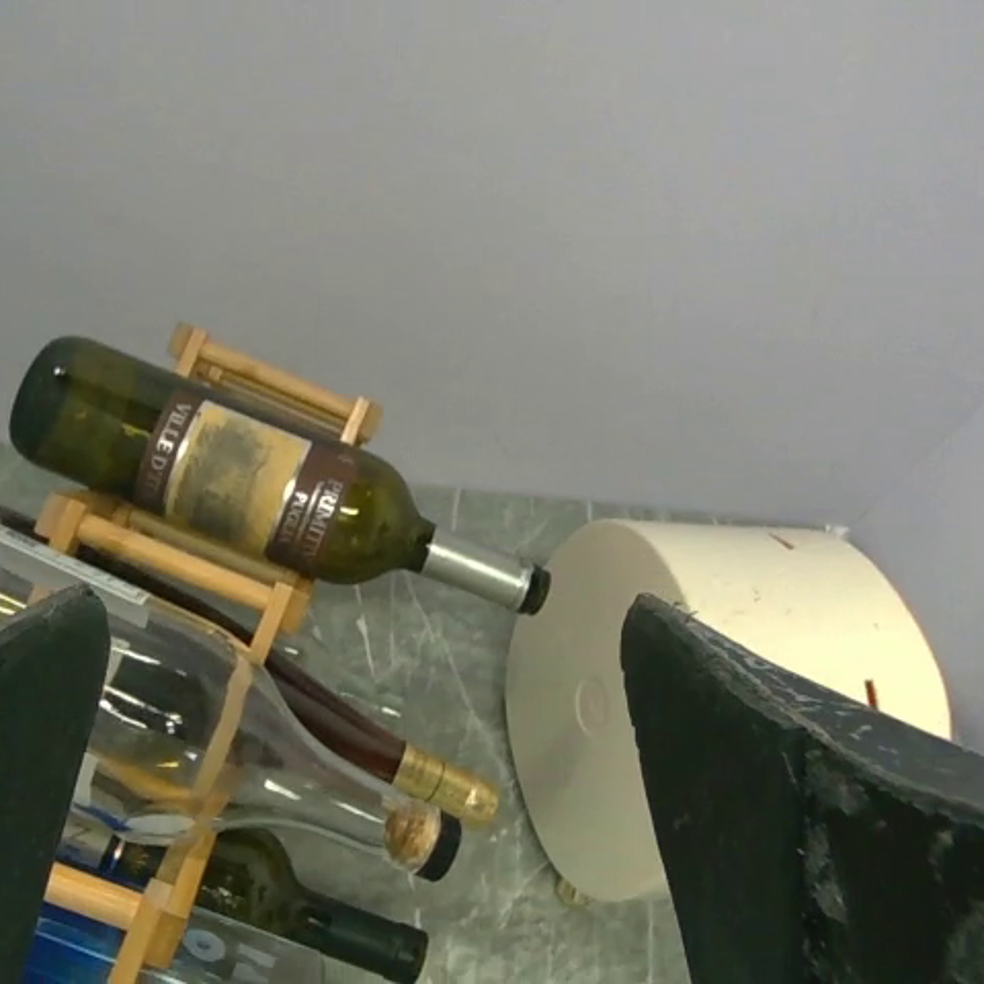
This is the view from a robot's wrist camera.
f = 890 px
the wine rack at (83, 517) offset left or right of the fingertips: 14.1 centimeters left.
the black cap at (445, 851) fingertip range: 25.7 centimeters.
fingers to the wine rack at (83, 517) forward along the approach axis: 16.8 centimeters.
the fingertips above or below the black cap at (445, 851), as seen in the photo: Above.
